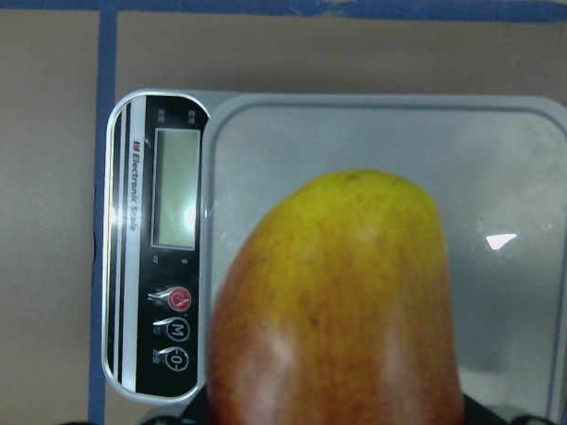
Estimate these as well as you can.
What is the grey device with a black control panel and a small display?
An electronic scale

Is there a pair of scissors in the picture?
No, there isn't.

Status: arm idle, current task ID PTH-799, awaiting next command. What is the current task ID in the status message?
The current task ID is PTH-799.

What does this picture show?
A red and yellow fruit that looks like a mango is seen close up above an electronic scale on a brown surface marked with blue lines.

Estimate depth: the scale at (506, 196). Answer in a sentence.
The camera is 16.6 centimetres from the scale at (506, 196).

